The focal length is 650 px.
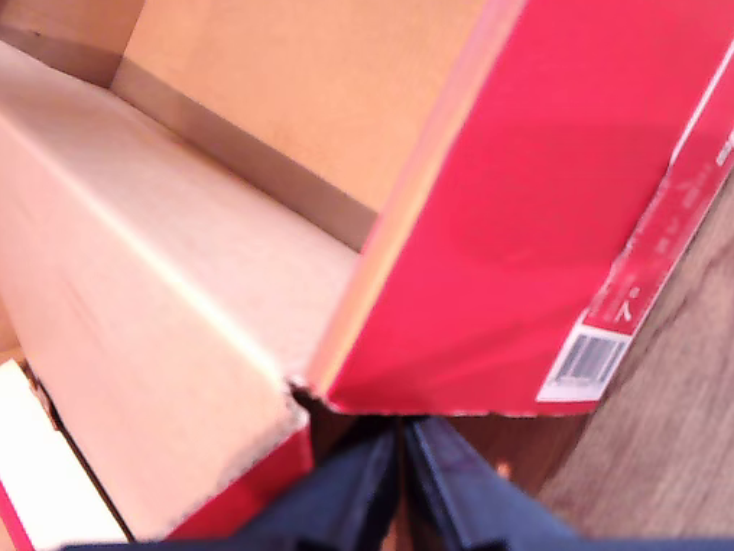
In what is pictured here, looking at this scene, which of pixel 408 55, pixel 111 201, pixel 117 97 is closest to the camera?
pixel 111 201

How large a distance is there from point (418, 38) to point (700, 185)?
0.13m

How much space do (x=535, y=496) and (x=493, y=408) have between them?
7.3cm

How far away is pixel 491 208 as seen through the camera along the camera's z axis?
10.0 centimetres

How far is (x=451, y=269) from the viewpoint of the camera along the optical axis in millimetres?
101

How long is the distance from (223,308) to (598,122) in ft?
0.23

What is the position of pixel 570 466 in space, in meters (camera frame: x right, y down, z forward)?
(0.058, 0.054, 0.185)

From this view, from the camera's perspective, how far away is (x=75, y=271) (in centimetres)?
18.1

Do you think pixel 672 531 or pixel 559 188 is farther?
pixel 672 531

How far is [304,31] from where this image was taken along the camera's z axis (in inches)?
11.25

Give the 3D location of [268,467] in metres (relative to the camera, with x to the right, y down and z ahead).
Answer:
(-0.015, 0.030, 0.102)

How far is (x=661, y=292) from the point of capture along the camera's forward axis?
176 mm

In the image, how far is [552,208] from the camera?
11.1 cm

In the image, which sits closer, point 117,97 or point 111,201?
point 111,201

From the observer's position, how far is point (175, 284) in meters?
0.12

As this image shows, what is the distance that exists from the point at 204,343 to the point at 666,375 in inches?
4.80

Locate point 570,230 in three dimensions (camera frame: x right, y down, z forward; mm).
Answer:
(37, -8, 119)

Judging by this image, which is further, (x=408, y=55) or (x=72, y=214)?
(x=408, y=55)

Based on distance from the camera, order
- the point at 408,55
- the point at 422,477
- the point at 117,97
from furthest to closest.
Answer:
the point at 117,97 → the point at 408,55 → the point at 422,477

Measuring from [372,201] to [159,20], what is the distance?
0.20 m

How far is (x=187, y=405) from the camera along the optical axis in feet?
0.45

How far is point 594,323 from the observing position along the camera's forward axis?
146mm

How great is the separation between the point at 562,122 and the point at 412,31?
0.524 ft
